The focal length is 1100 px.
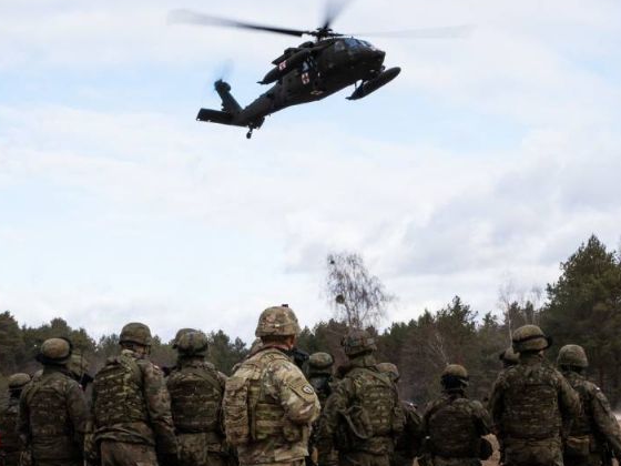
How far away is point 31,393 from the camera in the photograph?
38.0ft

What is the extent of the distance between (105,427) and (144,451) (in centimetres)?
43

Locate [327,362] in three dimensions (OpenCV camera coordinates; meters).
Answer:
(0.21, 1.57, 13.32)

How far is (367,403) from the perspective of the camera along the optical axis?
36.8ft

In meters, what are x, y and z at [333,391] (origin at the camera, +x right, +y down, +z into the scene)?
(0.25, 1.73, 11.99)

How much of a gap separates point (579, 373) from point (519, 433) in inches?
60.8

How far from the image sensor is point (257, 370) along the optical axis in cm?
799

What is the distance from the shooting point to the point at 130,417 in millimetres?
10238

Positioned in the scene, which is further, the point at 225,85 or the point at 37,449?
the point at 225,85

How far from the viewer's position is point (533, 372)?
1091cm

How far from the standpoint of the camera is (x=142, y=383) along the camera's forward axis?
1034 cm

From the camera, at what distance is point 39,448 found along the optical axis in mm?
11491

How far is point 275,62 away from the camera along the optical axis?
101 ft

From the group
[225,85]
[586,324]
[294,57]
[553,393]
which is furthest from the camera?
[586,324]

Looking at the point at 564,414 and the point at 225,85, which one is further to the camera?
the point at 225,85

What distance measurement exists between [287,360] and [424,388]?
224 ft

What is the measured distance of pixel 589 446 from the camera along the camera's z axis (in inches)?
463

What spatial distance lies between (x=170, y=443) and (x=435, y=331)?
65.0 meters

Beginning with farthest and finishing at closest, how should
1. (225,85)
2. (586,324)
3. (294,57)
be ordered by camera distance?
(586,324)
(225,85)
(294,57)

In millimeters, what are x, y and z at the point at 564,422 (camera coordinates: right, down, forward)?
(2649, 1968, 11293)

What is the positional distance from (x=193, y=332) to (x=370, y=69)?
59.3 feet

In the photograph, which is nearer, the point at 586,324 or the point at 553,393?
the point at 553,393

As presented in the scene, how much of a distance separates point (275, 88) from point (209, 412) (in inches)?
833
